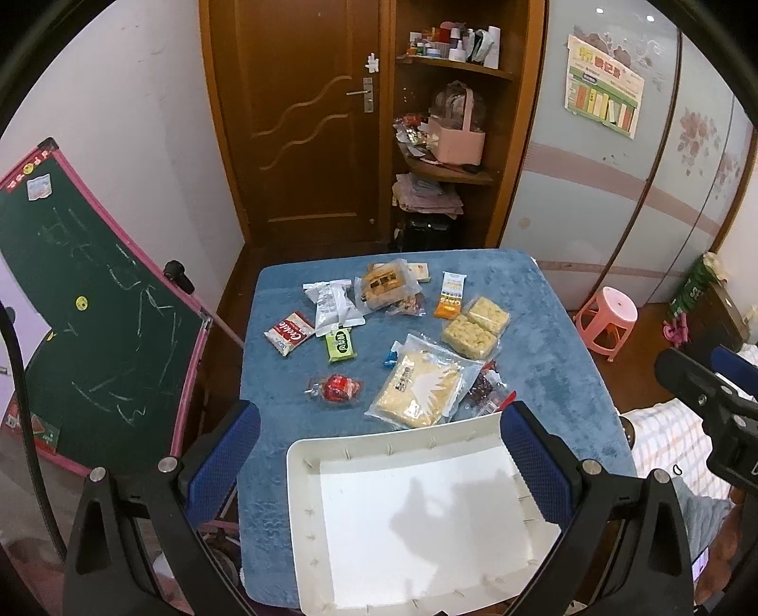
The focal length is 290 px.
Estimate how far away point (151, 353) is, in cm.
50.9
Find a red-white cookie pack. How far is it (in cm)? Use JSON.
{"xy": [289, 333], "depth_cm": 50.4}
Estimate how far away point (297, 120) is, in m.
1.163
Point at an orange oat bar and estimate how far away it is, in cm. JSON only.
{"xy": [450, 294], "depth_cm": 56.0}
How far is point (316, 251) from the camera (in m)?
1.728
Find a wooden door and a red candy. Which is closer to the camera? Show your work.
Wooden door: pixel (303, 119), depth ≈ 116.2 cm
Red candy: pixel (338, 387), depth ≈ 42.3 cm
Compare the depths: 42.3 < 116.2
Closer: red candy
